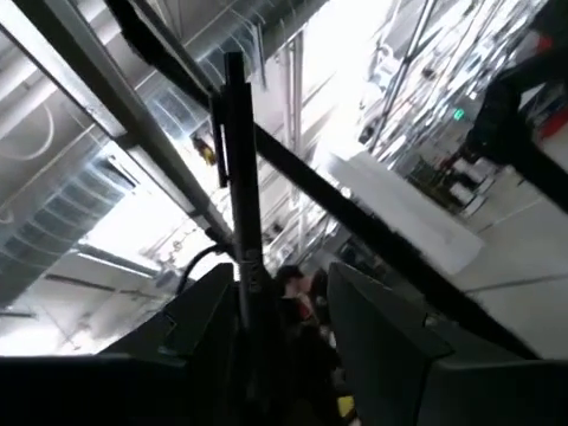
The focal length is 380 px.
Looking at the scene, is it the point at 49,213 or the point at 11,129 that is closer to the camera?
the point at 11,129

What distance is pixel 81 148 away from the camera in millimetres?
2236

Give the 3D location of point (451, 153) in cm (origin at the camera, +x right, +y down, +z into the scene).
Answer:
(232.7, -83.5, 554.6)

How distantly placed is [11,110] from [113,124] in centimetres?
78.2

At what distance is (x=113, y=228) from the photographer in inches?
132.83

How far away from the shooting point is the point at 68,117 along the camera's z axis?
7.194ft

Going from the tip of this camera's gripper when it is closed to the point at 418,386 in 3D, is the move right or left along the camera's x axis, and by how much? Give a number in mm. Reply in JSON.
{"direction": "right", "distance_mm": 20}

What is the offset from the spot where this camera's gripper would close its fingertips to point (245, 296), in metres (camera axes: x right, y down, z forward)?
(-0.013, 0.005, 0.007)

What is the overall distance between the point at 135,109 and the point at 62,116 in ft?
3.121

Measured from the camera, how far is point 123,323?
493.0 cm

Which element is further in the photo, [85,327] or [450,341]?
[85,327]

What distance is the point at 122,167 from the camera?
237.0 centimetres

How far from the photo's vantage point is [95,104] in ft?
4.474

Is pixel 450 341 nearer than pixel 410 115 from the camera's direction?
Yes

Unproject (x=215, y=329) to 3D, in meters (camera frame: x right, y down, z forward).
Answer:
(-0.013, 0.022, 0.072)

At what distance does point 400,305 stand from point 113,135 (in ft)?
5.778

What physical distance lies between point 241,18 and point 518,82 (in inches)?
87.41

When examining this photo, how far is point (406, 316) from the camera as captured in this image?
0.075 metres

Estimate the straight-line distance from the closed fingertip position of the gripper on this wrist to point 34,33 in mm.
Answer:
1194

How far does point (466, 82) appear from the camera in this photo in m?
5.445

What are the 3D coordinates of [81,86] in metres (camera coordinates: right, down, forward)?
(-0.684, -0.425, 1.238)

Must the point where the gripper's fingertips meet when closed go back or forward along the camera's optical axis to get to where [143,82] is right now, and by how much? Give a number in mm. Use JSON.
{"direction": "forward", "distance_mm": 2084}

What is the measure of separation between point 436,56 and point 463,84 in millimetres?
544

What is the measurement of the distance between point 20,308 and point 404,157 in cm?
497.7

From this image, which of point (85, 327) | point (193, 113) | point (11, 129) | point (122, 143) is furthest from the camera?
point (85, 327)

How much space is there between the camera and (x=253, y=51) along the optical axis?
2627 mm

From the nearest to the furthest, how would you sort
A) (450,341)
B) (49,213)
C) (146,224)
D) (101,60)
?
(450,341)
(101,60)
(49,213)
(146,224)
